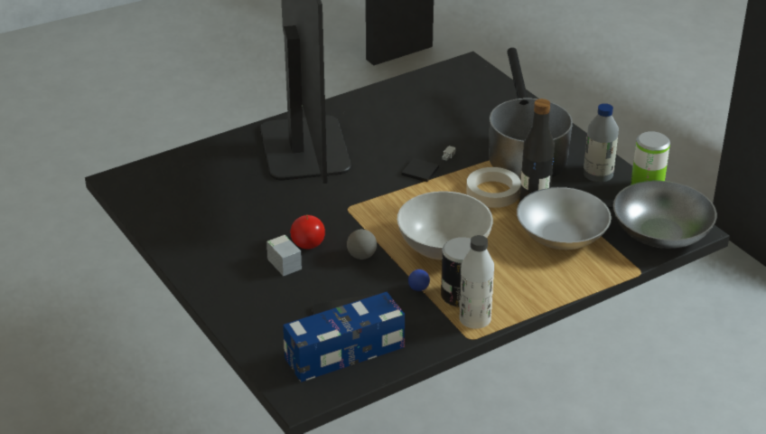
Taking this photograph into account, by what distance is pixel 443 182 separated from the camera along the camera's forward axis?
9.369ft

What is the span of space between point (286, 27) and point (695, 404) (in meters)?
1.55

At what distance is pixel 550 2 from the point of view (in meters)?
5.40

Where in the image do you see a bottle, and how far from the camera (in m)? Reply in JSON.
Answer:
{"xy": [476, 285], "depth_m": 2.428}

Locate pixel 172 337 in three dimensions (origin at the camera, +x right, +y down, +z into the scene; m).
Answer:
(-0.576, 0.329, 3.817)

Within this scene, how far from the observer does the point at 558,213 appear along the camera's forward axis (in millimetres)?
2749

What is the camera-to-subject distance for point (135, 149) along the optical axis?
4.57 meters

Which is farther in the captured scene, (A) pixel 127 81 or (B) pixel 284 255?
(A) pixel 127 81

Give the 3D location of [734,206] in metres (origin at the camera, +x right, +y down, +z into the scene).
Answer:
(1.032, -0.030, 4.097)

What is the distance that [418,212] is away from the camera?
106.74 inches

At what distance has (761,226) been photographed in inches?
158.52

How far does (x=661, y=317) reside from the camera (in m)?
3.89

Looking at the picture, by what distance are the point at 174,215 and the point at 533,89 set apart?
2.36 metres

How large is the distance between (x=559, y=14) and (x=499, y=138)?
2.60 metres

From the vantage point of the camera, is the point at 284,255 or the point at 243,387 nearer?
the point at 284,255

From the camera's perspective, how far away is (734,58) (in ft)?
16.58

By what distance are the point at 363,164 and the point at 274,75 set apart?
2.11 meters

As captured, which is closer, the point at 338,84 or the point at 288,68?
the point at 288,68
